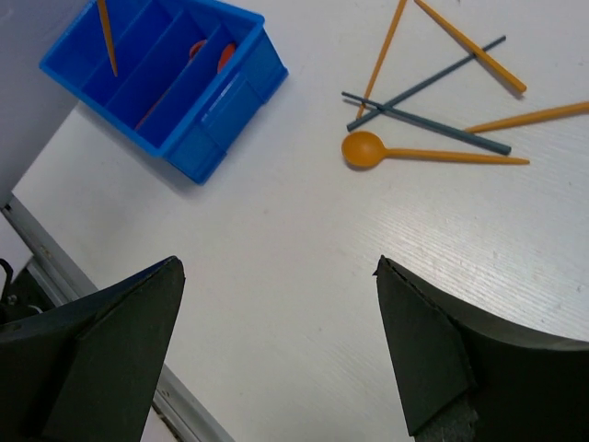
Q: For the tapered orange handle at pixel (443, 22), what's the left/right correction for the gripper?
(A) right: 17.3 cm
(B) left: 17.3 cm
A: (A)
Q: Do we move right or left to line up with the plain orange stick at pixel (393, 27)?
(A) left
(B) right
A: (B)
Q: how far till the fingertips are even with the tapered orange handle at pixel (443, 22)
(A) 35.6 cm
(B) 7.6 cm
(C) 16.4 cm
(D) 77.1 cm
A: (A)
